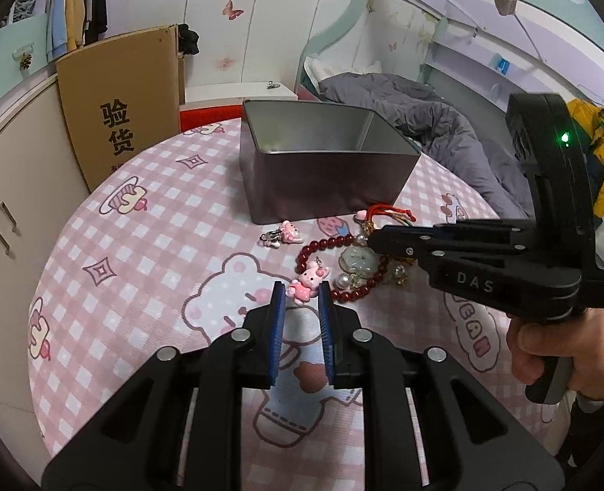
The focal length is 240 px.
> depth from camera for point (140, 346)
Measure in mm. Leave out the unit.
116
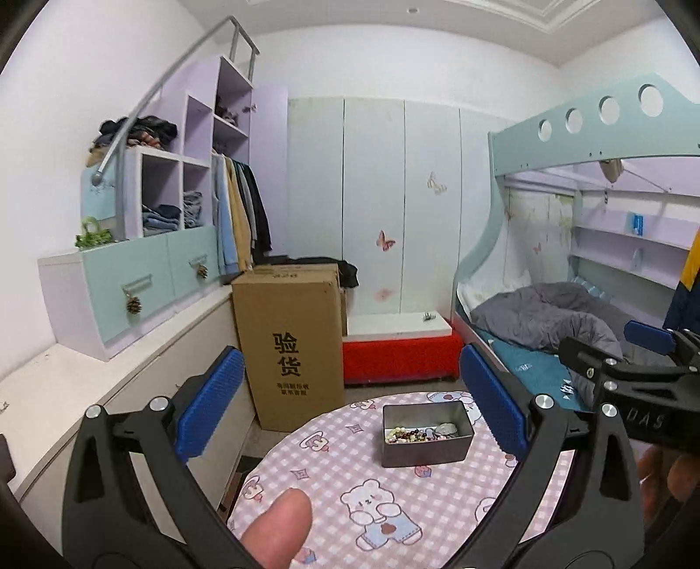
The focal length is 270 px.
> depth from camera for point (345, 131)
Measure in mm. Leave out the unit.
1548
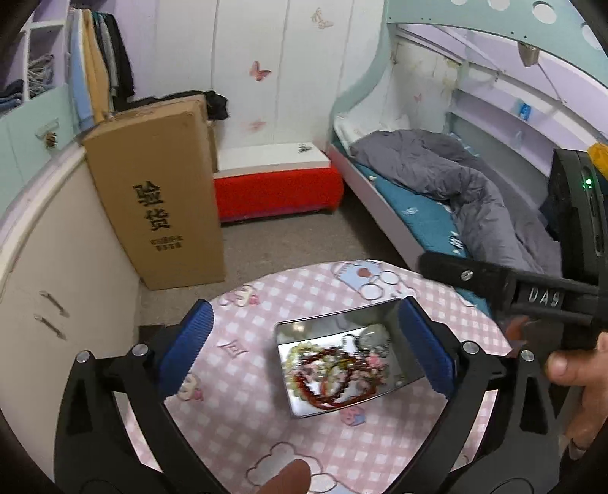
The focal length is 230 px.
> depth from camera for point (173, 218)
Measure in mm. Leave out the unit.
800
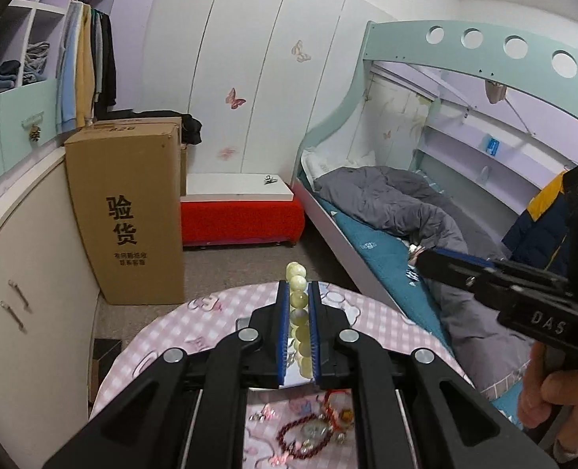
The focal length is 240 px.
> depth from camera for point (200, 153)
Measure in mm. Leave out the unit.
1400
